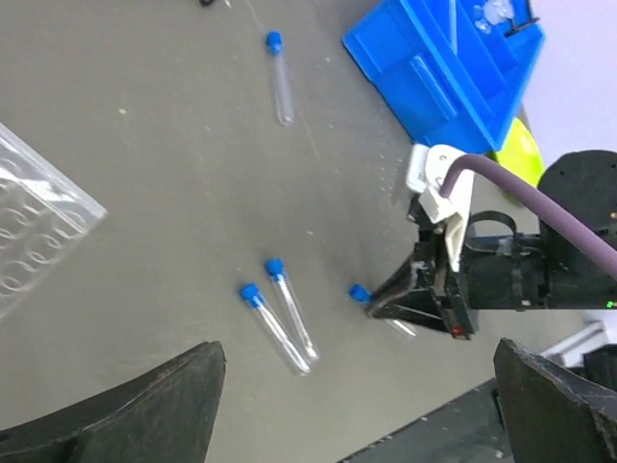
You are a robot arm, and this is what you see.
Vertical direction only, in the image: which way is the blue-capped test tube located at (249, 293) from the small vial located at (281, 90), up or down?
down
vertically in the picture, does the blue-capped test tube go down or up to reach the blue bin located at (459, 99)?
up
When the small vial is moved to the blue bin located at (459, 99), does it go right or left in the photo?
right
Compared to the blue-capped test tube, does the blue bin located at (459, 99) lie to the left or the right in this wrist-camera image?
right
